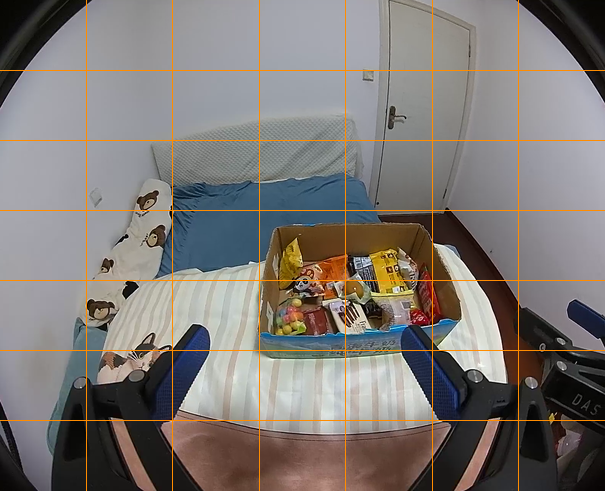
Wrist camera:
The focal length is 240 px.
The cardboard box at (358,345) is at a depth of 33.6 centimetres.
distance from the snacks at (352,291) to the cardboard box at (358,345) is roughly 11.9 centimetres
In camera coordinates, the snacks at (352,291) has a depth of 43.2 centimetres.
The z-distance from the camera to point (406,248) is 51.2 centimetres.
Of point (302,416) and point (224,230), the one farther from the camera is point (224,230).
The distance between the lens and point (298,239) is 50.8 centimetres.
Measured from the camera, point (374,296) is 40.3 centimetres away.
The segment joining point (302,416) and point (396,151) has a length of 188.5 centimetres.
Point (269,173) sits 164.2 centimetres from the camera.
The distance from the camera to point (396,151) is 167.9 centimetres.
